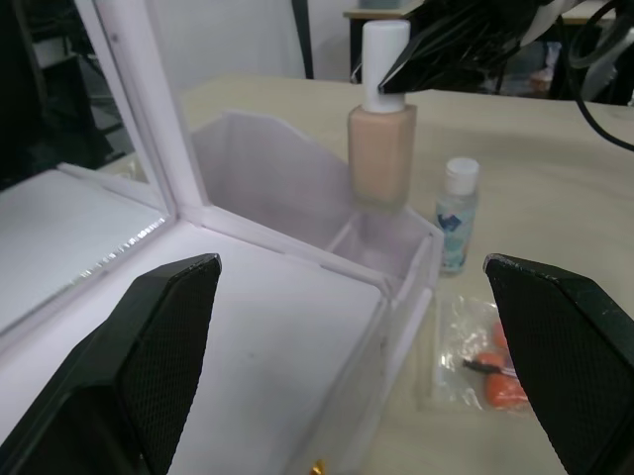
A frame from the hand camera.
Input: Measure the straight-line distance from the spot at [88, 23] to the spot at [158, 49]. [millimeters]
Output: 30 millimeters.
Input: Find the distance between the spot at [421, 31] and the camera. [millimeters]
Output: 216 millimeters.
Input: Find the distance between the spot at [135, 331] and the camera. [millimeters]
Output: 62 millimeters.
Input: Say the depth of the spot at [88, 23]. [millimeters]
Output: 164 millimeters.
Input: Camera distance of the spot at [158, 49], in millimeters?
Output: 169 millimeters.
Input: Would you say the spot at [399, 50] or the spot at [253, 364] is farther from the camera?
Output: The spot at [399, 50].
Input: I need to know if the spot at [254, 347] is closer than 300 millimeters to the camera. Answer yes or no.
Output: Yes.
